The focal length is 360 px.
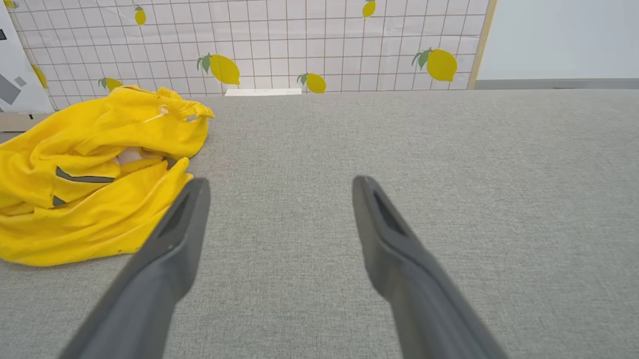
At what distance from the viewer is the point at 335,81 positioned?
1.008m

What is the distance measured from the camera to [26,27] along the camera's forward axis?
85.0 cm

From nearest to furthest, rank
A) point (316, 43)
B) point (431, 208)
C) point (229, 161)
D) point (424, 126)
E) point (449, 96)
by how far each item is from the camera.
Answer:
point (431, 208), point (229, 161), point (424, 126), point (449, 96), point (316, 43)

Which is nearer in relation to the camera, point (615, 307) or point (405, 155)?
point (615, 307)

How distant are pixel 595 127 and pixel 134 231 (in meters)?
0.486

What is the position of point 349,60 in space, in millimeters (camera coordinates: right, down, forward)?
(80, -324, 971)

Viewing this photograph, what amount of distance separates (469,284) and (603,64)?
1.308m

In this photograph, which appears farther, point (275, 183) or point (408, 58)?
point (408, 58)

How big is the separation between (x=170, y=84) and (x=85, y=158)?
80.9 cm

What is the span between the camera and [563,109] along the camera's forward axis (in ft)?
1.523

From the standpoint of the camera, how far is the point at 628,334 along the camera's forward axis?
0.243 m

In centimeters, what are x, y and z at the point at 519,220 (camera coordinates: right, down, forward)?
(15.6, 3.1, 30.7)

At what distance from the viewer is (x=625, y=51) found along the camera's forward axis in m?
1.185

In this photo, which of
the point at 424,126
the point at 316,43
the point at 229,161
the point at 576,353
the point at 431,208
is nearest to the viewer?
the point at 576,353

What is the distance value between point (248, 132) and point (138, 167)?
136 millimetres

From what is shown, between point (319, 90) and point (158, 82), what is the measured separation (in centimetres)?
46.7

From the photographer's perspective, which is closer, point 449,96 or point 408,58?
point 449,96

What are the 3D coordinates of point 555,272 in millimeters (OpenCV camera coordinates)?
(163, 64, 273)

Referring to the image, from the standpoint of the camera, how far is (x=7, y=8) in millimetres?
815

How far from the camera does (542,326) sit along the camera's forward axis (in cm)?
24.4

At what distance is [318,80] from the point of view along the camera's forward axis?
1.002 metres

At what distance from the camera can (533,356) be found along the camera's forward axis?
0.231 metres

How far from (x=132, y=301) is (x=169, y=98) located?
310mm
